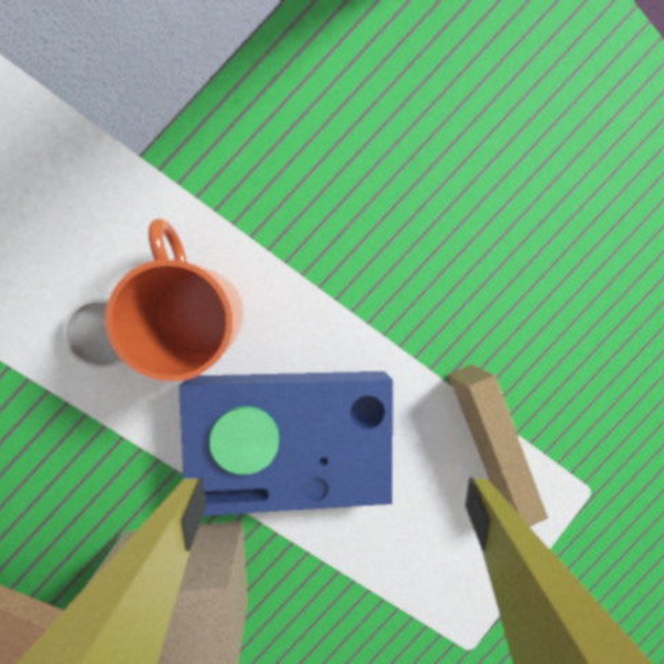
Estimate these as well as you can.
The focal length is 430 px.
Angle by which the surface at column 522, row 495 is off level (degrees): 0°
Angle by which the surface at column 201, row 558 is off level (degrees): 90°
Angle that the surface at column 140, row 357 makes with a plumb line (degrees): 1°
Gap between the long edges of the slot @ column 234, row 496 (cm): 1 cm
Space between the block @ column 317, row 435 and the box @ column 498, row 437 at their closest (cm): 6 cm
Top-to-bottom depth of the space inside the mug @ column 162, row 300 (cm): 8 cm
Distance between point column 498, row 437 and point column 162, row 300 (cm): 31 cm
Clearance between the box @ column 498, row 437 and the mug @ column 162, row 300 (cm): 19 cm
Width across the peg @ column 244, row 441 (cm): 5 cm
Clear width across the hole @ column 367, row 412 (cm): 3 cm
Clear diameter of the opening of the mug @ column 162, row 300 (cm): 7 cm
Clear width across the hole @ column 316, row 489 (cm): 2 cm
